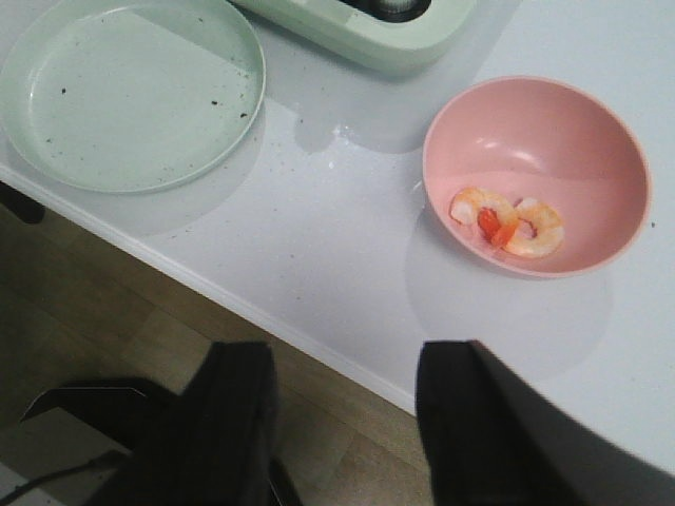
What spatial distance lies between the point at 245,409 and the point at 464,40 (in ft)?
1.310

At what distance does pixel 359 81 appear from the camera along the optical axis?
400 millimetres

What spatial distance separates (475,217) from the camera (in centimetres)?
34.4

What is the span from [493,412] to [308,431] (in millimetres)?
1034

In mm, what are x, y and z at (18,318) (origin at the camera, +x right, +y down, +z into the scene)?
(-680, 168, 1128)

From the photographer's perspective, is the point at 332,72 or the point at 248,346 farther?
the point at 332,72

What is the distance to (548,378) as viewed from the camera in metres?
0.326

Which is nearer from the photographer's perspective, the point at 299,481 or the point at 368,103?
the point at 368,103

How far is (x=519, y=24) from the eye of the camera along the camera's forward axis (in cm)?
42.5

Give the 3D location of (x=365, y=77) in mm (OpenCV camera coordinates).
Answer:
(24, -126, 401)

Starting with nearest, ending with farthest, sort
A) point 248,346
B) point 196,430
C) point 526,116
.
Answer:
point 196,430
point 248,346
point 526,116

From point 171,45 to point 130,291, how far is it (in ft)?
2.803

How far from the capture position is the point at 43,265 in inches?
46.03

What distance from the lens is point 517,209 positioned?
35.1cm

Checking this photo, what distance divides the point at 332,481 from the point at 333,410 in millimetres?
130

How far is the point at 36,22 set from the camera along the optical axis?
383 millimetres

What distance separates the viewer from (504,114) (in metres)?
0.348

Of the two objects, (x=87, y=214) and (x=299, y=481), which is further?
(x=299, y=481)

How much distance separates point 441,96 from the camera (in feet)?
1.309

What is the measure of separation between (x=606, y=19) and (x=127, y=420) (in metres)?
0.929

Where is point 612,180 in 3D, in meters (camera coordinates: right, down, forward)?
(0.176, -0.038, 0.332)

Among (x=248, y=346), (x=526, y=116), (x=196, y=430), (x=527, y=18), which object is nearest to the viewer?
(x=196, y=430)

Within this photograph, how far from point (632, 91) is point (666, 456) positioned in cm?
26.5
